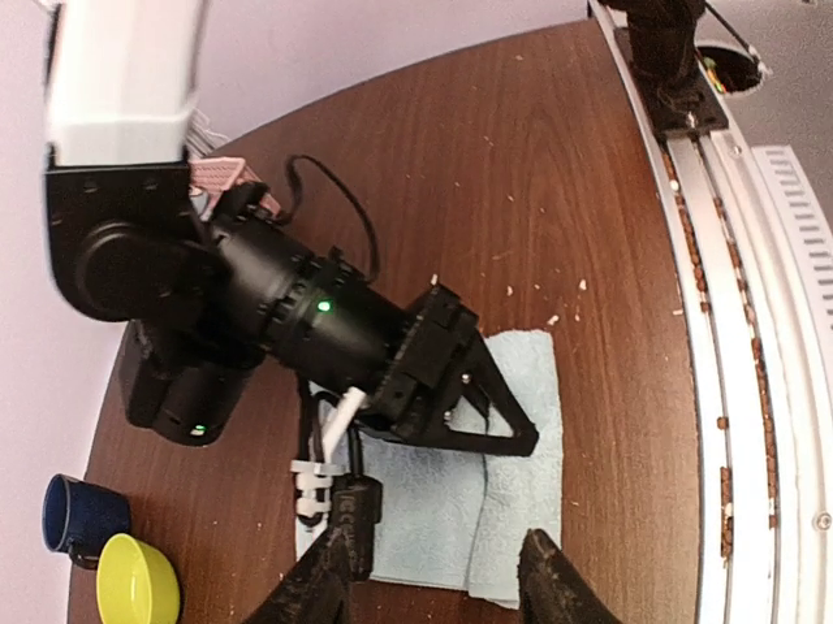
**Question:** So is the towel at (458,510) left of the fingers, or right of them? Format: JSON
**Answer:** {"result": "right"}

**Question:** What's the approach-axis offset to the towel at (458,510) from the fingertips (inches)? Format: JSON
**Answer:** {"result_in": 4.7}

